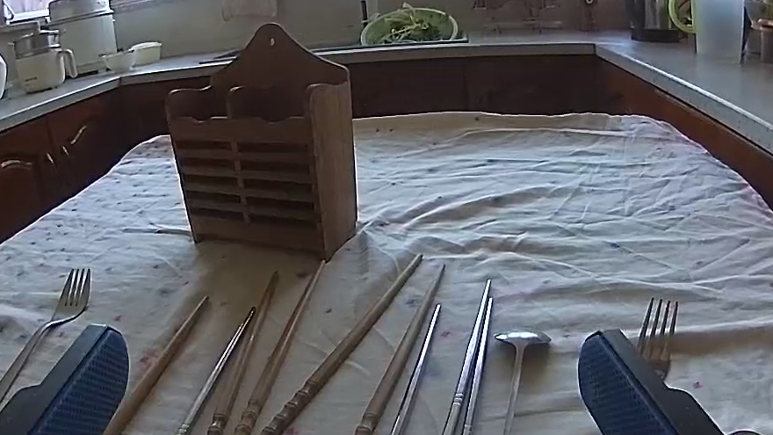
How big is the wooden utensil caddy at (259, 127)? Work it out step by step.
True span ≈ 18.8 cm
Edges: (254, 34), (266, 245)
Apparent span = √((266 − 254)² + (245 − 34)²) = 211 px
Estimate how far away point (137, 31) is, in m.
2.163
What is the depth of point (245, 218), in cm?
45.5
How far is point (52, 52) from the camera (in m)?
1.540
